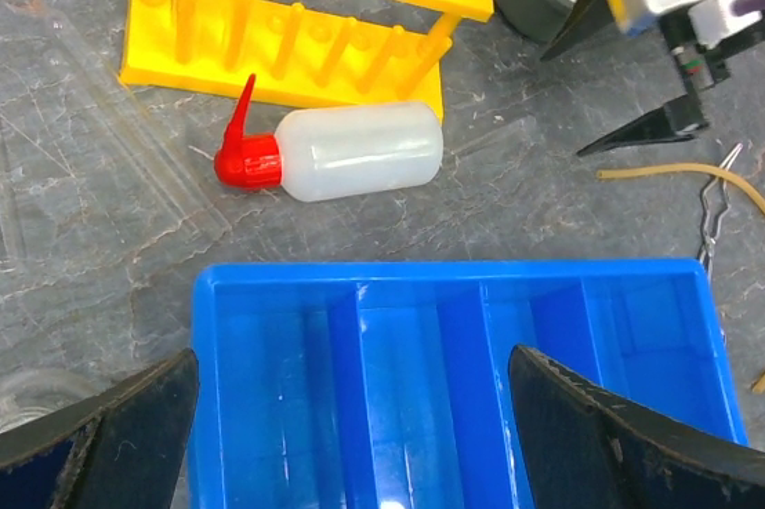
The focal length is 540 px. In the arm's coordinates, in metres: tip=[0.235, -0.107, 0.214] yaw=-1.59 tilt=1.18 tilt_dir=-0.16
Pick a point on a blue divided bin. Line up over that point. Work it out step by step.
Blue divided bin: pixel (463, 277)
Where the gripper would land: (250, 410)
Gap right in the image ≈ 0.106 m
Gap up in the image ≈ 0.070 m
Image right, in the arm's axes = (cos(yaw), sin(yaw)) = (cos(-1.59), sin(-1.59)) = (-0.019, -1.000)
Image up, in the arm's axes = (-sin(yaw), cos(yaw)) = (1.000, -0.019)
Move = gap right × image right + gap up × image up = 0.106 × (-0.019, -1.000) + 0.070 × (1.000, -0.019) = (0.068, -0.107) m
Goal = tip + move = (0.235, -0.107) + (0.068, -0.107) = (0.303, -0.214) m
Length of the move = √(0.068² + (-0.107)²) = 0.127 m
Already lined up (within 0.02 m)? 0.127 ≥ 0.02, so no
